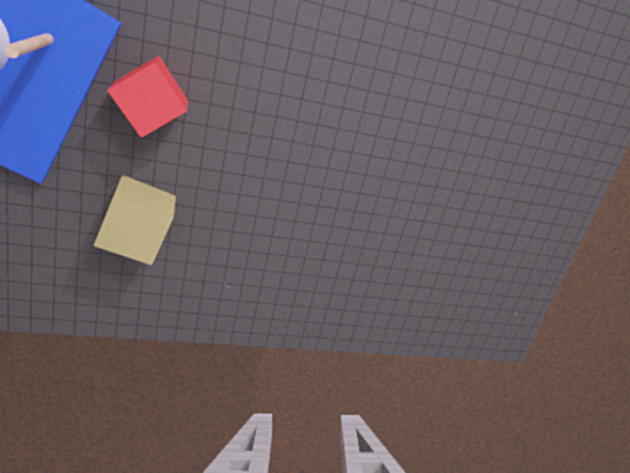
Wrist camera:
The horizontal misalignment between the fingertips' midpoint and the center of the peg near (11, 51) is 135 mm.
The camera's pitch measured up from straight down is 29°.
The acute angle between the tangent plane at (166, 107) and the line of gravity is 90°.
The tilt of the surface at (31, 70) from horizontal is 0°.
